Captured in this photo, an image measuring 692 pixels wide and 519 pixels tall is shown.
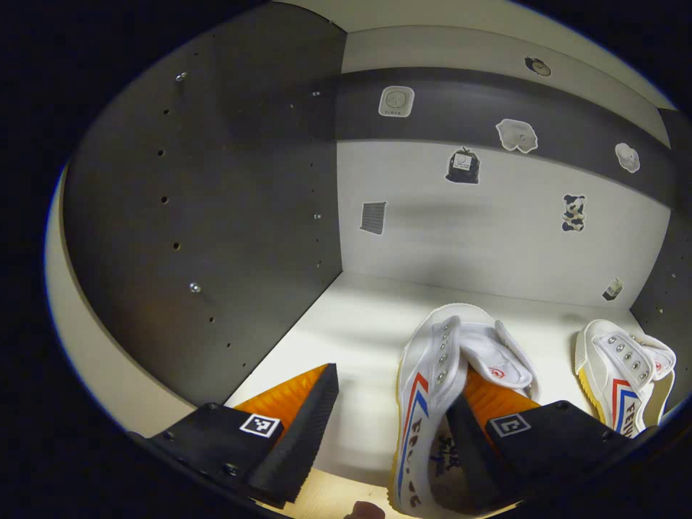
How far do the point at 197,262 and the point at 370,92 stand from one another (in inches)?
10.52

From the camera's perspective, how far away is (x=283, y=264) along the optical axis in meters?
0.21

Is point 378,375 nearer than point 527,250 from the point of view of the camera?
Yes

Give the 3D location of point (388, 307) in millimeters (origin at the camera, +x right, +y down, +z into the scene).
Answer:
(50, 65, 266)

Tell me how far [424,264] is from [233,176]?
26.4 cm

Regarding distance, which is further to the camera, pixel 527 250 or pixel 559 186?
pixel 527 250

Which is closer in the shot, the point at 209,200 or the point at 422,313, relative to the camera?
the point at 209,200

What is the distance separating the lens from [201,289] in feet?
0.41

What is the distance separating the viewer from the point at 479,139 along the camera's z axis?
7.63 inches

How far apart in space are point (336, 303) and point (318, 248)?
78mm

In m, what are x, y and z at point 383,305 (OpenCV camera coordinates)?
(0.045, 0.063, 0.271)

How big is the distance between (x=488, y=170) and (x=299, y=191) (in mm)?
208

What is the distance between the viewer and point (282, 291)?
0.21 meters

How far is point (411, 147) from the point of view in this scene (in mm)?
232

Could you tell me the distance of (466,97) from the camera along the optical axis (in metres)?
0.17

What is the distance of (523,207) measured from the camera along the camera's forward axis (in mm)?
211

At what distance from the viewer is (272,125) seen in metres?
0.15
